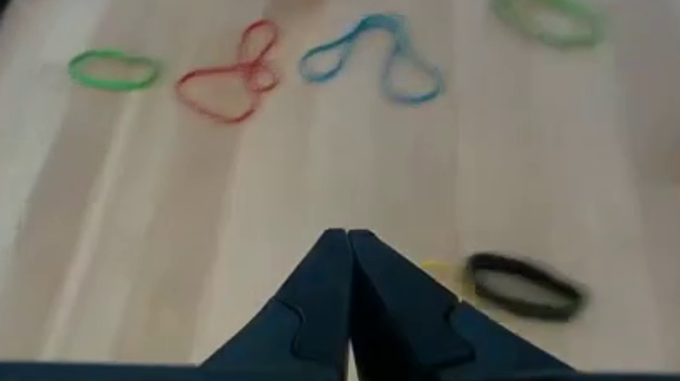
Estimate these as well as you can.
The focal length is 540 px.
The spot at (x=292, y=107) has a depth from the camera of 36 centimeters.
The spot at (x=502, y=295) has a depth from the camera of 29 centimeters.
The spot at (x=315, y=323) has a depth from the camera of 7 centimeters.
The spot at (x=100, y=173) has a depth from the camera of 35 centimeters.
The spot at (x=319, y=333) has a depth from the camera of 7 centimeters.
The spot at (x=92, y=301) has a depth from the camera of 31 centimeters.
